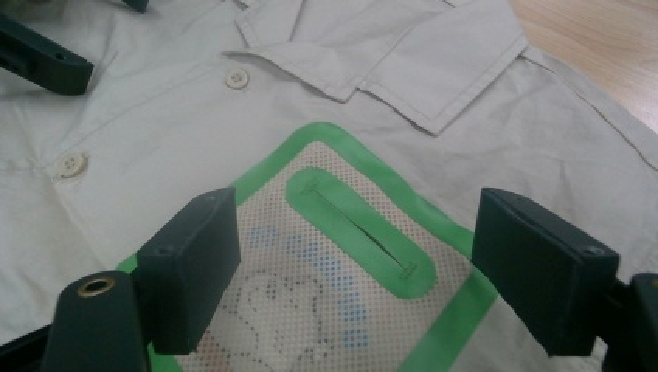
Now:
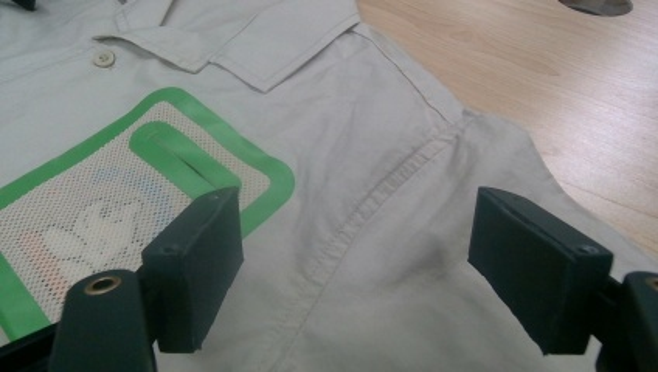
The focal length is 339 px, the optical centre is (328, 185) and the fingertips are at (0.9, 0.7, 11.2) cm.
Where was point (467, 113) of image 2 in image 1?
out of view
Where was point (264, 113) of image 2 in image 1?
[442, 166]
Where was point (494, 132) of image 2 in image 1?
out of view
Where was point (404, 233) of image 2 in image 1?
out of view
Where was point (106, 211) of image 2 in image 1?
[274, 290]
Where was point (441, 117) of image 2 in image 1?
out of view
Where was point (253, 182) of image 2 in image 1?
[449, 263]
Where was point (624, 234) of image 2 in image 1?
out of view
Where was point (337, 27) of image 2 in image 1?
[507, 52]
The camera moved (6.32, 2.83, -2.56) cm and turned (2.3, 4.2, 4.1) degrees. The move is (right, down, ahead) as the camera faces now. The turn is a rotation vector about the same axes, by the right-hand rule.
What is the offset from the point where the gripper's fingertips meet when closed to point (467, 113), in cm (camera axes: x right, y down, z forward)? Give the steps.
In image 1: out of view, so can't triangulate
Depth by eye ≈ 16.5 cm
Right of the camera = (x − centre x) × depth ÷ focal length = (467 − 328) × 16.5 ÷ 339 = 6.8 cm
Down from the camera = (y − centre y) × depth ÷ focal length = (113 − 185) × 16.5 ÷ 339 = -3.5 cm
Offset = (right, down, depth) − fingertips = (6.8, -3.5, 16.5) − (0.9, 0.7, 11.2) = (5.9, -4.2, 5.3) cm
Is that point where the fingertips would close? no
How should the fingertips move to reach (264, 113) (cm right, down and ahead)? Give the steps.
In image 1: (442, 166)
Lens distortion: small
Without the rotation = (442, 166) rotated by (-2.3, -4.2, -4.1) degrees = (414, 173)
Shift in x = 414 − 264 = 150 px
Pixels from centre = 414 − 328 = 86 px
Depth = (focal length × move right − pixels from centre × move ahead) ÷ shift = (339 × 6.32 − 86 × (-2.56)) ÷ 150 = (2142.48 − (-220.16)) ÷ 150 = 2362.64 ÷ 150 = 15.8 cm
Right of the camera = (x − centre x) × depth ÷ focal length = (264 − 328) × 15.8 ÷ 339 = -3.0 cm
Down from the camera = (y − centre y) × depth ÷ focal length = (113 − 185) × 15.8 ÷ 339 = -3.4 cm
Offset = (right, down, depth) − fingertips = (-3.0, -3.4, 15.8) − (0.9, 0.7, 11.2) = (-3.9, -4.1, 4.6) cm
Is that point where the fingertips would close? no
